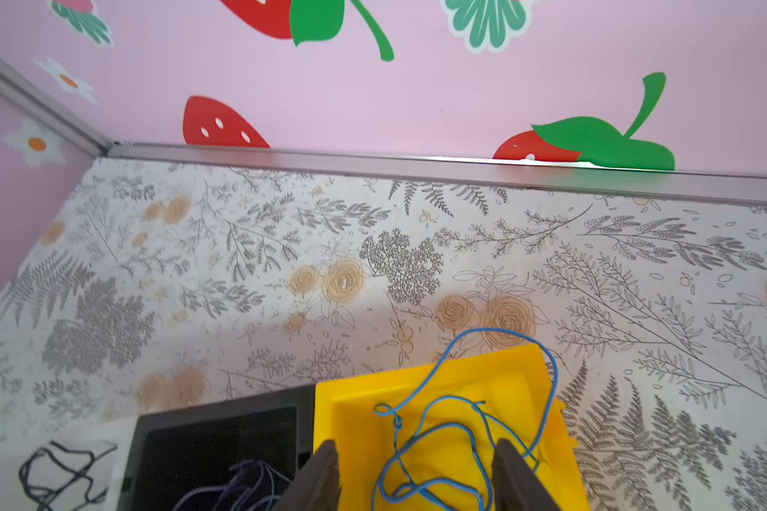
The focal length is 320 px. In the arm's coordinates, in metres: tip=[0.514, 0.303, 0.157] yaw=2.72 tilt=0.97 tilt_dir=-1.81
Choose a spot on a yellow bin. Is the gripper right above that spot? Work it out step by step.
Yellow bin: at (350, 394)
Spot straight below the gripper: (464, 455)
Gap right in the image ≈ -0.049 m
Gap up in the image ≈ 0.028 m
Image right, in the arm's axes = (cos(yaw), sin(yaw)) = (cos(2.72), sin(2.72)) = (-0.912, 0.409)
Image up, in the arm's axes = (-sin(yaw), cos(yaw)) = (-0.409, -0.912)
Move = gap right × image right + gap up × image up = -0.049 × (-0.912, 0.409) + 0.028 × (-0.409, -0.912) = (0.033, -0.046) m
Goal = tip + move = (0.514, 0.303) + (0.033, -0.046) = (0.547, 0.257) m
Distance to move = √(0.033² + (-0.046)²) = 0.057 m
Lined up (within 0.02 m)? 0.057 ≥ 0.02, so no
